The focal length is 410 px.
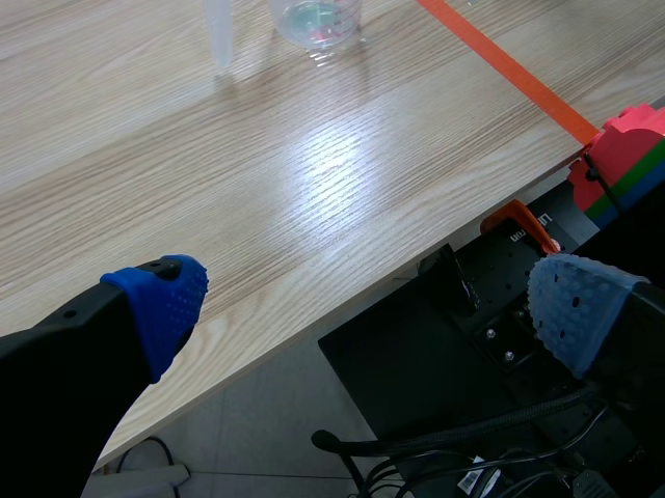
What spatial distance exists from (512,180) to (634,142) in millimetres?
75

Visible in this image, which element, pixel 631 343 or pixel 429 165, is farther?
pixel 429 165

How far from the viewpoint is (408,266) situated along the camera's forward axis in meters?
0.27

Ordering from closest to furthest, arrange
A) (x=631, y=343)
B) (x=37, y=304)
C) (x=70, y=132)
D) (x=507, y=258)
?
1. (x=631, y=343)
2. (x=37, y=304)
3. (x=70, y=132)
4. (x=507, y=258)

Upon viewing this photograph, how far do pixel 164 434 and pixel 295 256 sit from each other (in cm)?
82.4

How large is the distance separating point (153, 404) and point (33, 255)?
0.13m

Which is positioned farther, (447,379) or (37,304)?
(447,379)

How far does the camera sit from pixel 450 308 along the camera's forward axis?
479 millimetres

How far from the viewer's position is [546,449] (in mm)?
403

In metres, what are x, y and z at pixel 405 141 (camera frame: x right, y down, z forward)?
(0.051, -0.085, 0.300)

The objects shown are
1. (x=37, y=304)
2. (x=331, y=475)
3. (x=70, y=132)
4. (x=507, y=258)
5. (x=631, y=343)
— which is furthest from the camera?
(x=331, y=475)

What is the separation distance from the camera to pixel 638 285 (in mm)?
79

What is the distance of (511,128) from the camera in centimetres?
30.2

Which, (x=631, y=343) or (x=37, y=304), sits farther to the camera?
(x=37, y=304)

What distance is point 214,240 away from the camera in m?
0.27

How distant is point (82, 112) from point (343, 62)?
210mm

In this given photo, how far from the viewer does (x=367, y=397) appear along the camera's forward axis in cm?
46.3

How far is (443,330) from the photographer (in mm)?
472

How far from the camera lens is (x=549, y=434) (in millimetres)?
409

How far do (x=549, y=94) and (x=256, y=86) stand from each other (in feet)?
0.75

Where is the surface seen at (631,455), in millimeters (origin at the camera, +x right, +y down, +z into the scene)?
(298, 201, 408)

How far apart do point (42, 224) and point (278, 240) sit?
0.540 ft

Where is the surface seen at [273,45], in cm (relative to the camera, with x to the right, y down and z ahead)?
(-5.3, -18.0, 34.2)
